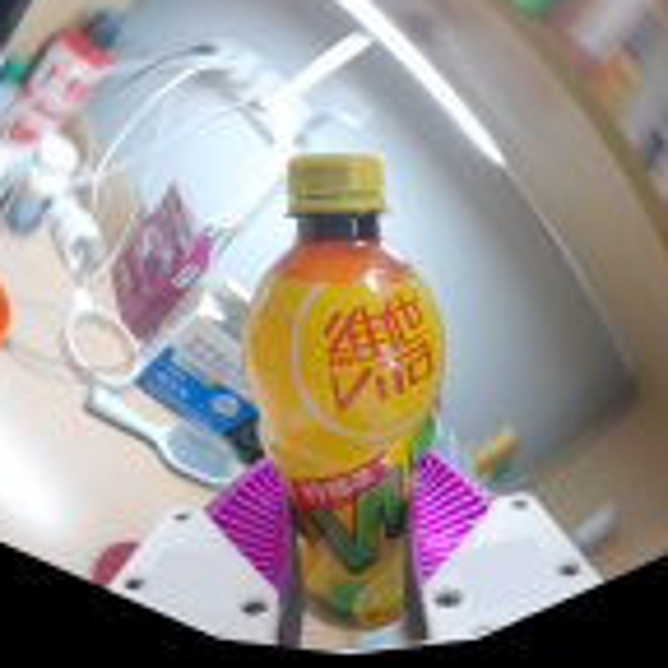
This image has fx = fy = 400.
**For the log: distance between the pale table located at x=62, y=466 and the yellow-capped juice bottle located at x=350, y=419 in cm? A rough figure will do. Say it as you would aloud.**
Thirty-one centimetres.

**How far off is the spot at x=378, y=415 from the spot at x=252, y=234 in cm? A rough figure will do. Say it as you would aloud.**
Fifty-six centimetres.

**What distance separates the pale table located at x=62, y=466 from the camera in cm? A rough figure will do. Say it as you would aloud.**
Twenty-seven centimetres.

